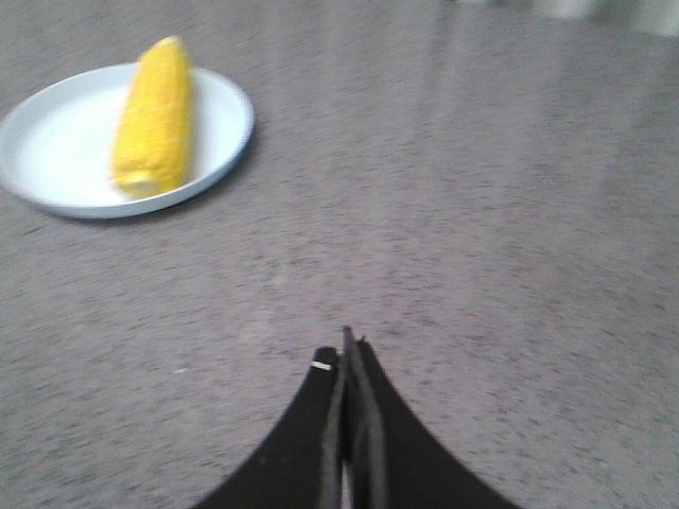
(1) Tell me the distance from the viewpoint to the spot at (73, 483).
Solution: 24.3 cm.
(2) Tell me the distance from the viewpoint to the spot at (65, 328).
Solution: 30.1 cm.
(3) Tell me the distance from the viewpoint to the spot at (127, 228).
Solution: 35.7 cm.
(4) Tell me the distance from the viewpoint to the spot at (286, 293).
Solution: 32.3 cm.
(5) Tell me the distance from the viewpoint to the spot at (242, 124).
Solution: 41.6 cm.
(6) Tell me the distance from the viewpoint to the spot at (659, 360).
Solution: 30.1 cm.
